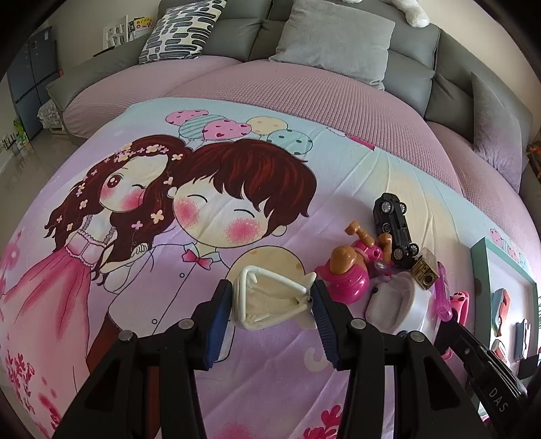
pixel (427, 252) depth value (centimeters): 15
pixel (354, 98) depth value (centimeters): 39
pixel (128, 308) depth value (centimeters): 13
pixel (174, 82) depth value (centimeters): 43
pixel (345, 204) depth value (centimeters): 20
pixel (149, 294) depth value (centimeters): 14
